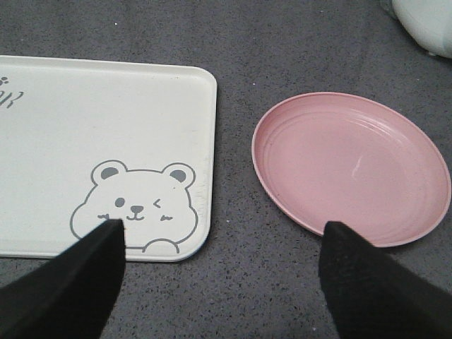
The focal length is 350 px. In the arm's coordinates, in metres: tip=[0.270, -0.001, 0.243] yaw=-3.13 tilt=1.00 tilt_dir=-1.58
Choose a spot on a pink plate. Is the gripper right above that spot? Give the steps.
Pink plate: at (346, 162)
Where the gripper would land: below the picture
Gap right in the picture ≈ 0.140 m
Gap up in the picture ≈ 0.175 m
Picture right, in the arm's axes = (cos(yaw), sin(yaw)) = (cos(-3.13), sin(-3.13)) = (-1.000, -0.012)
Picture up, in the arm's axes = (-sin(yaw), cos(yaw)) = (0.012, -1.000)
Move = gap right × picture right + gap up × picture up = 0.140 × (-1.000, -0.012) + 0.175 × (0.012, -1.000) = (-0.138, -0.177) m
Target = tip + move = (0.270, -0.001) + (-0.138, -0.177) = (0.132, -0.178) m
Distance to move = √((-0.138)² + (-0.177)²) = 0.224 m
Lined up (within 0.02 m)? 0.224 ≥ 0.02, so no
